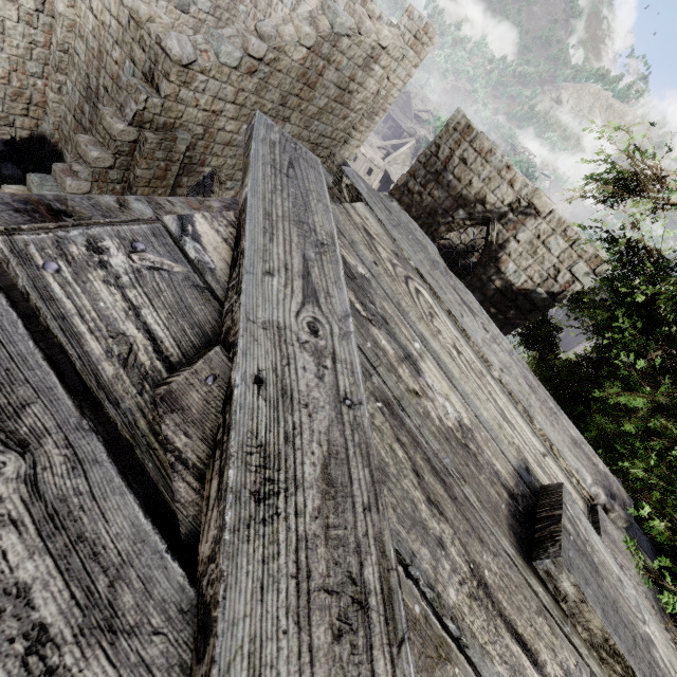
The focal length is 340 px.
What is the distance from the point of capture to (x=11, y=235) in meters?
1.06

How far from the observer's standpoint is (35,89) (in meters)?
11.4

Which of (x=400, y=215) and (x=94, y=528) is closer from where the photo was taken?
(x=94, y=528)

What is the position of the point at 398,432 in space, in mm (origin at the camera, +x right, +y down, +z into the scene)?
(301, 471, 1703)

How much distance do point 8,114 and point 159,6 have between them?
353 inches

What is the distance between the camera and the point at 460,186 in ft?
33.2

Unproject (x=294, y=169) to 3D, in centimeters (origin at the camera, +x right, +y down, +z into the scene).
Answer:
(-29, -110, 221)

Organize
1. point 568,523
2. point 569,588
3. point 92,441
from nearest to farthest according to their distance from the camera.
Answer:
point 92,441 < point 569,588 < point 568,523

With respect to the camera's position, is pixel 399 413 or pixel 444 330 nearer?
pixel 399 413

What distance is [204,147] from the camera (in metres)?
11.6

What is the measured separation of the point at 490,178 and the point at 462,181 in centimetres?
75

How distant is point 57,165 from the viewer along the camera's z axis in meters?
9.56

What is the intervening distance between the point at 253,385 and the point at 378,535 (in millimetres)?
628

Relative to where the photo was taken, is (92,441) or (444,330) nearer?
(92,441)

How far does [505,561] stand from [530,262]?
32.5ft

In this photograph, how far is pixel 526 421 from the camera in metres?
2.67

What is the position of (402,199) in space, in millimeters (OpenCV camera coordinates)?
(2093, -4549, 11070)

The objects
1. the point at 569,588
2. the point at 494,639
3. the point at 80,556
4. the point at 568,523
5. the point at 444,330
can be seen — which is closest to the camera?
the point at 80,556

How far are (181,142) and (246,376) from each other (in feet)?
39.5

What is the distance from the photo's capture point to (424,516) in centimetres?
154

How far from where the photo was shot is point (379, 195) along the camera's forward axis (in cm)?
307

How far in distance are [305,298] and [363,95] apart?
16.7m

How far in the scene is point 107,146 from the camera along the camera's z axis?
9.66 m
